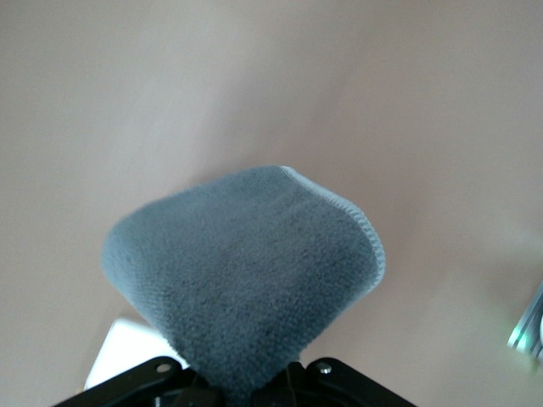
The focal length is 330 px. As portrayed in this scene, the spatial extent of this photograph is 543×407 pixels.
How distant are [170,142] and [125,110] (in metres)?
0.058

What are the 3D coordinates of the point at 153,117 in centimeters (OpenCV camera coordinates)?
(-13.5, -10.1, 36.7)

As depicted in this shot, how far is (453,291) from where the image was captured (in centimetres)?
49.2

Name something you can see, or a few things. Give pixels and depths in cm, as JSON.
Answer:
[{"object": "towel", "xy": [246, 280], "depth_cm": 13.2}]

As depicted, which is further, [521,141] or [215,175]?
[521,141]

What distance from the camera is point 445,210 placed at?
468 millimetres

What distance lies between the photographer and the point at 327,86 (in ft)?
1.327

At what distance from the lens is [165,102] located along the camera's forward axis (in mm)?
368

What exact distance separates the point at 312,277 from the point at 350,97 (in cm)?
33.9

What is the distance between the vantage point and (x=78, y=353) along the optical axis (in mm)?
387

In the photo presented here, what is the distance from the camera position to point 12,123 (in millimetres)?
339

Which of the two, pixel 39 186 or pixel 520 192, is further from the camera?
pixel 520 192

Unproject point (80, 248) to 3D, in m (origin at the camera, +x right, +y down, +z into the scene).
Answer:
(-0.221, 0.047, 0.371)

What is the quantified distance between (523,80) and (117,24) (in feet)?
1.751

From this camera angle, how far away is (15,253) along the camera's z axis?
0.358 meters

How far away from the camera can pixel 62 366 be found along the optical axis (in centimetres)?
38.6

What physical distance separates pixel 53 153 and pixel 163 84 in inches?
5.50

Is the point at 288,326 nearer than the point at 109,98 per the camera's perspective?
Yes
